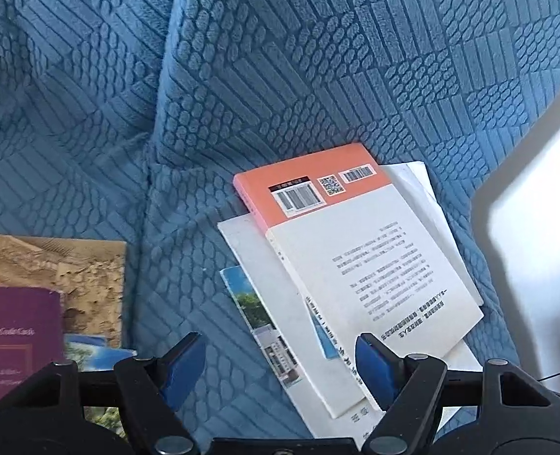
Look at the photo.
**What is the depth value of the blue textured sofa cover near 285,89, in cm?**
The z-distance from the camera to the blue textured sofa cover near 285,89 is 28.0 centimeters.

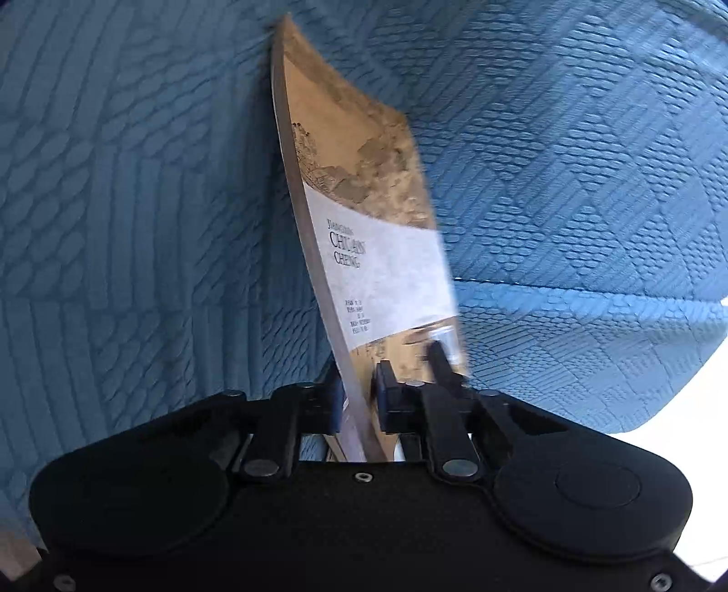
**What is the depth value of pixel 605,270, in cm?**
The z-distance from the camera to pixel 605,270 is 31.7 centimeters.

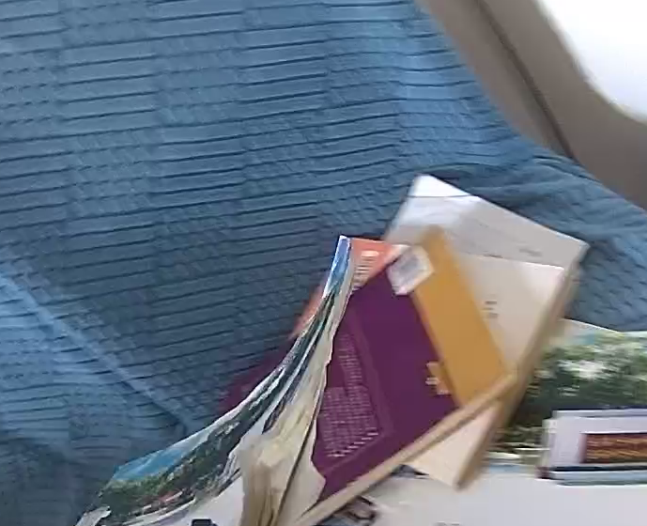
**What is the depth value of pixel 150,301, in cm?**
The z-distance from the camera to pixel 150,301 is 46.8 centimeters.

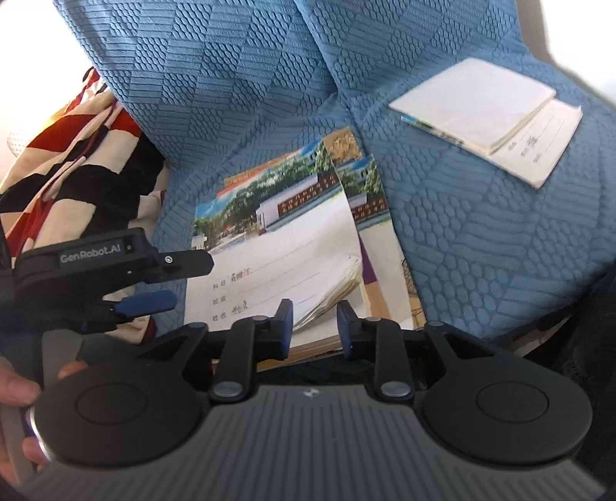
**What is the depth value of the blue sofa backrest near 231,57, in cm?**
The z-distance from the camera to the blue sofa backrest near 231,57 is 34.4 centimeters.

